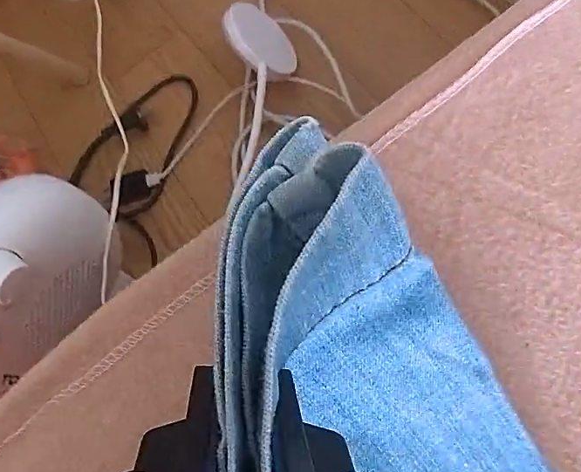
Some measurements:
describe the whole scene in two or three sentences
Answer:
Black gripper fingers are pinching a folded light blue denim item over a pinkish-brown fabric surface with a stitched edge. Beyond that edge is a floor with white and black cables, a round white disc on a cord, and a rounded white object at the left.
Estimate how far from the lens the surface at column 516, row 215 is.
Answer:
6.4 inches
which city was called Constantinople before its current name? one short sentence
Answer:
Istanbul was formerly called Constantinople.
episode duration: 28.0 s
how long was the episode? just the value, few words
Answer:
28.0 s
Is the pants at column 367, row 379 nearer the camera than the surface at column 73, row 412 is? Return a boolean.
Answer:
true
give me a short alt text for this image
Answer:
Gripper holding folded blue fabric
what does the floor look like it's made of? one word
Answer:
Wood
